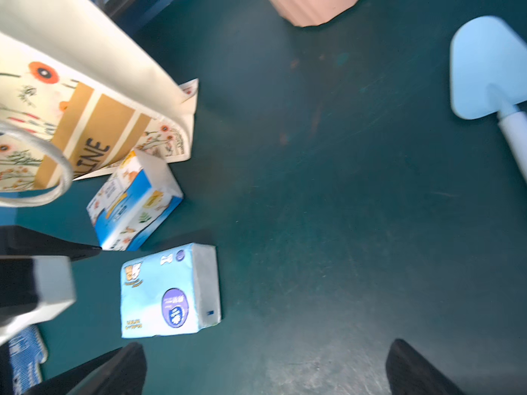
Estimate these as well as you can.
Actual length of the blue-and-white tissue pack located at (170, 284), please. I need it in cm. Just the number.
14.1
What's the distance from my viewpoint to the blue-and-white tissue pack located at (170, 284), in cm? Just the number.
32.7
